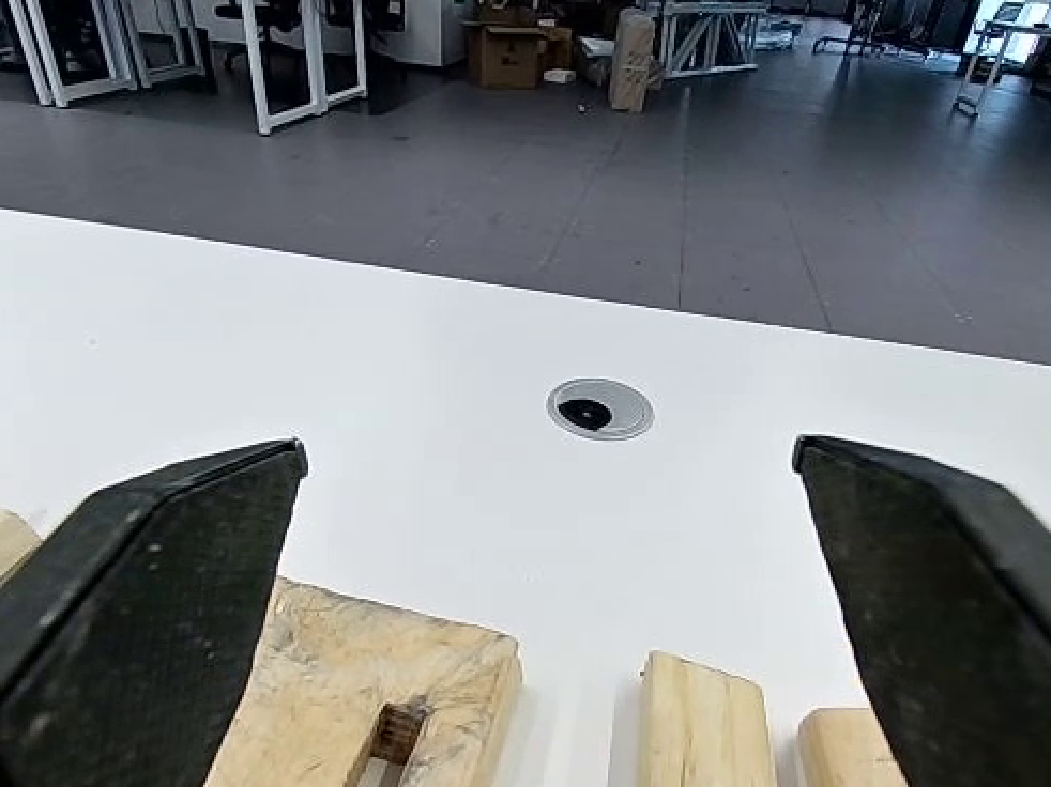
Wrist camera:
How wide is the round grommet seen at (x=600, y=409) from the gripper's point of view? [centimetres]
The width across the round grommet seen at (x=600, y=409) works out to 5.8 centimetres.
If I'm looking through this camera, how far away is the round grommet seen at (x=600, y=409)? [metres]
The distance from the camera to the round grommet seen at (x=600, y=409) is 0.361 metres.
